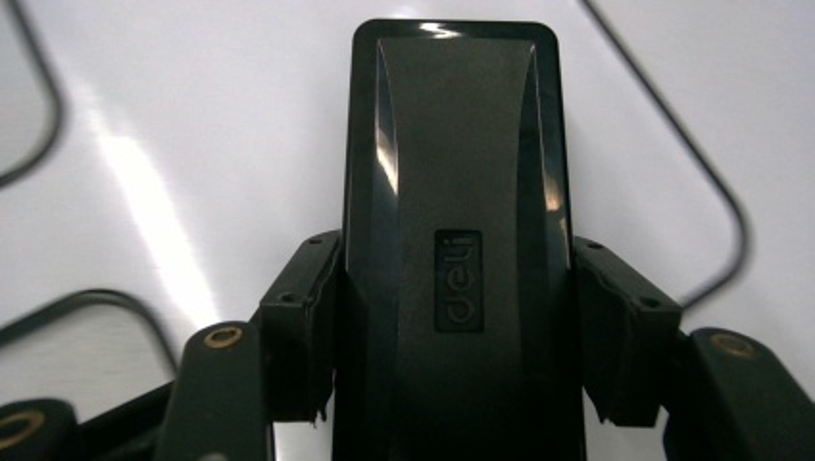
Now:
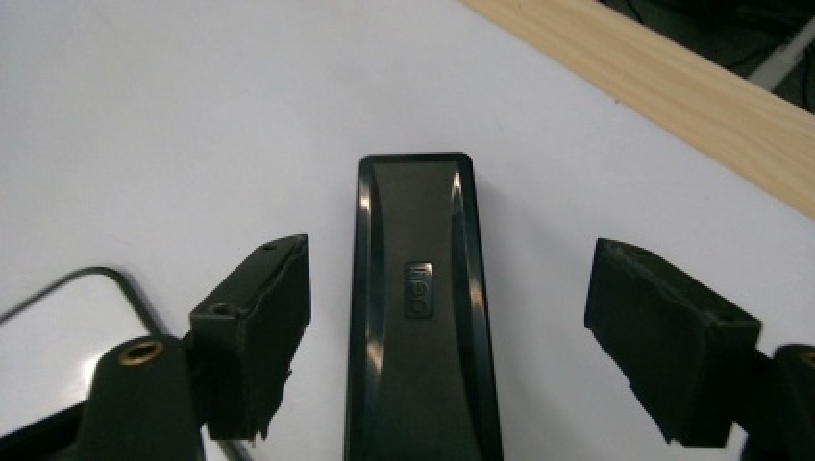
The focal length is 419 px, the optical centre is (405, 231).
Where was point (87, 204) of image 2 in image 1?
out of view
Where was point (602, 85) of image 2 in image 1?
out of view
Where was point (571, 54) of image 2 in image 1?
out of view
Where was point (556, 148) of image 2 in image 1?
out of view
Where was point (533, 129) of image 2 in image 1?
out of view
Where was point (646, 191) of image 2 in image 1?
out of view
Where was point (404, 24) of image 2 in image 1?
out of view
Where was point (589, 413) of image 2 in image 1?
out of view
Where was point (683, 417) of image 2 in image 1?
on the gripper
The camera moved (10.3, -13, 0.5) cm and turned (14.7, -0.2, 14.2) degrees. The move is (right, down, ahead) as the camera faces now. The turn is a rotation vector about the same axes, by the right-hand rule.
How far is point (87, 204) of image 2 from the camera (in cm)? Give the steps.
Same point in image 1: out of view, so can't triangulate
Depth ~ 20.5 cm
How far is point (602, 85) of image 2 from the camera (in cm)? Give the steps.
Same point in image 1: out of view, so can't triangulate
Depth ~ 22.8 cm
